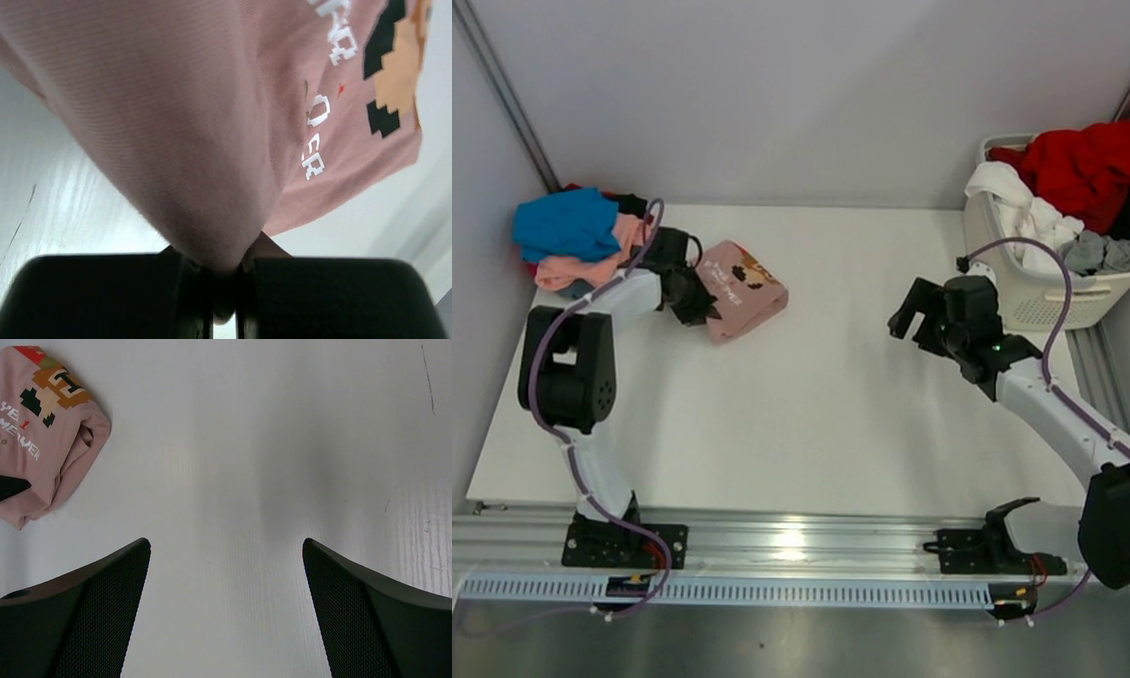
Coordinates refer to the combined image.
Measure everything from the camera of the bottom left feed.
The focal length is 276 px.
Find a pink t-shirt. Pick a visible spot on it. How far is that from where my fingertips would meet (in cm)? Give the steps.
Where the fingertips would meet: pixel (224, 537), depth ≈ 14.9 cm
Pink t-shirt: pixel (49, 431), depth ≈ 36.1 cm
Forward = object depth - fingertip depth = 36.1 - 14.9 = 21.2 cm
Right of the fingertips ≈ -23.2 cm
Down from the fingertips ≈ -11.6 cm
Distance = sqrt(forward^2 + right^2 + down^2) = sqrt(21.2^2 + (-23.2)^2 + (-11.6)^2) = 33.5 cm
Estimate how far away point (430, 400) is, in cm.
21.9
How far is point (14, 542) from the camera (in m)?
0.478
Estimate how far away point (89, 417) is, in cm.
34.5
